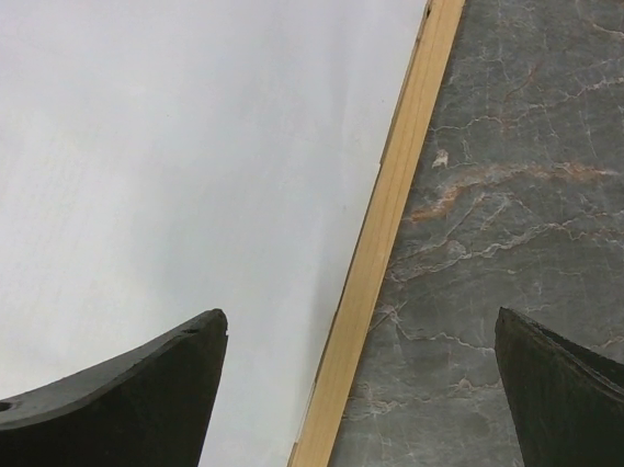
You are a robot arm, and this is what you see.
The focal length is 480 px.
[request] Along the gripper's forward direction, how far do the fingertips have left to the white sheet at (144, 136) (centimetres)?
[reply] Around 11.0cm forward.
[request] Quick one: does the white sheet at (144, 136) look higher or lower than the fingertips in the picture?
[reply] In the picture, the white sheet at (144, 136) appears higher than the fingertips.
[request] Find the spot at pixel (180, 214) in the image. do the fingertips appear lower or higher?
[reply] In the image, the fingertips appear lower than the spot at pixel (180, 214).
